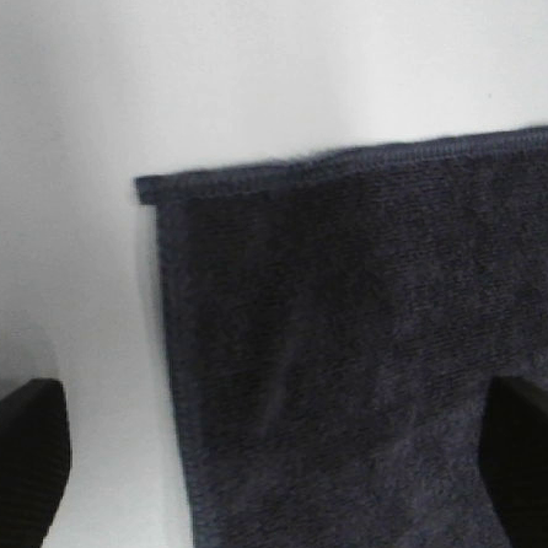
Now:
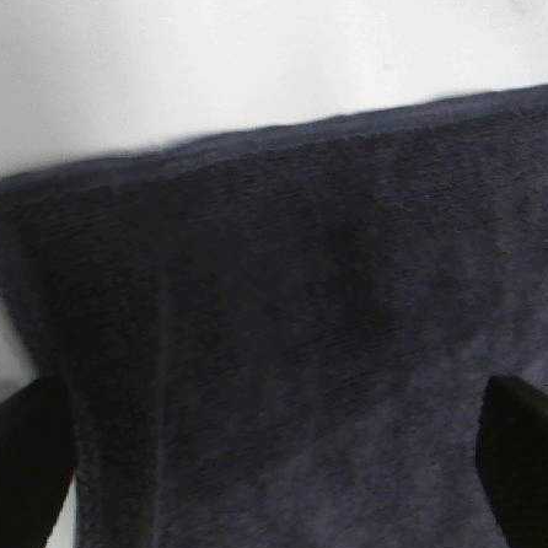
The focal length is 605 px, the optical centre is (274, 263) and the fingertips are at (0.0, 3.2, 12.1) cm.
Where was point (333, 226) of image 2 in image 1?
[441, 236]
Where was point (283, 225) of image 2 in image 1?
[400, 232]
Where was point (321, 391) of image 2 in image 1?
[423, 383]
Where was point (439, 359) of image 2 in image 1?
[520, 363]
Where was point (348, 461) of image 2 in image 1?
[441, 448]
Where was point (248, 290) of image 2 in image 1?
[369, 288]
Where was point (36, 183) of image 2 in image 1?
[213, 181]
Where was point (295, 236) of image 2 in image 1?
[409, 243]
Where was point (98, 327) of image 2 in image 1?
[250, 312]
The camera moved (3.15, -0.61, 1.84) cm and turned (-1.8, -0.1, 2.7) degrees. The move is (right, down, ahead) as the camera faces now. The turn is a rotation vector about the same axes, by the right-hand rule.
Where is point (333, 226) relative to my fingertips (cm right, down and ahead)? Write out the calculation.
In image 1: (441, 236)
Lens distortion: small
With the camera's turn undone = (441, 236) rotated by (1.8, 0.1, -2.7) degrees = (441, 209)
Shift in x = 441 - 333 = 108 px
Pixels from centre = 441 - 274 = 167 px
Depth = (focal length × move right - pixels from centre × move ahead) / shift = (605 × 3.15 - 167 × 1.84) / 108 = (1905.75 - 307.28) / 108 = 1598.47 / 108 = 14.8 cm
Right of the camera = (x - centre x) × depth / focal length = (333 - 274) × 14.8 / 605 = 1.4 cm
Down from the camera = (y - centre y) × depth / focal length = (226 - 263) × 14.8 / 605 = -0.9 cm
From the fingertips = (right, down, depth) - fingertips = (1.4, -0.9, 14.8) - (0.0, 3.2, 12.1) = (1.4, -4.1, 2.7) cm
Would the fingertips close on that exact spot? no
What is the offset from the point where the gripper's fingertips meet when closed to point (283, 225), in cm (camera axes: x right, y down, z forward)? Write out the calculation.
In image 1: (400, 232)
Lens distortion: small
With the camera's turn undone = (400, 232) rotated by (1.8, 0.1, -2.7) degrees = (399, 207)
Shift in x = 399 - 283 = 116 px
Pixels from centre = 399 - 274 = 125 px
Depth = (focal length × move right - pixels from centre × move ahead) / shift = (605 × 3.15 - 125 × 1.84) / 116 = (1905.75 - 230) / 116 = 1675.75 / 116 = 14.4 cm
Right of the camera = (x - centre x) × depth / focal length = (283 - 274) × 14.4 / 605 = 0.2 cm
Down from the camera = (y - centre y) × depth / focal length = (225 - 263) × 14.4 / 605 = -0.9 cm
From the fingertips = (right, down, depth) - fingertips = (0.2, -0.9, 14.4) - (0.0, 3.2, 12.1) = (0.2, -4.1, 2.3) cm
Would the fingertips close on that exact spot? no
